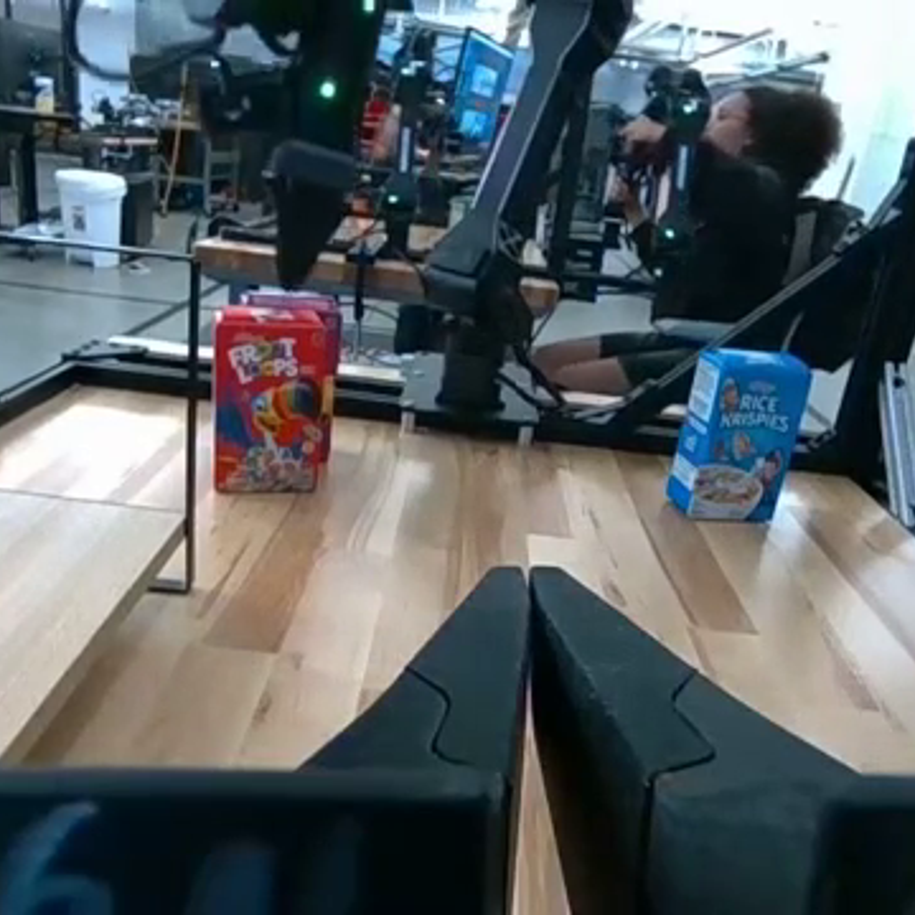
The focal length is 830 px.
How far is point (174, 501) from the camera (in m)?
0.559
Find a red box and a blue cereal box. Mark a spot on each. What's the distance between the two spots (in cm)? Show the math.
Red box: pixel (270, 344), depth ~ 54.8 cm
Blue cereal box: pixel (751, 385), depth ~ 59.5 cm
Difference in the image plane ~ 33.7 cm
Depth difference = 59.5 - 54.8 = 4.7 cm
Straight-line distance = sqrt(difference in the image plane**2 + depth difference**2) = sqrt(33.7**2 + 4.7**2) = 34.0 cm
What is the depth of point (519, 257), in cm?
72.9
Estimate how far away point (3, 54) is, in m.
4.437
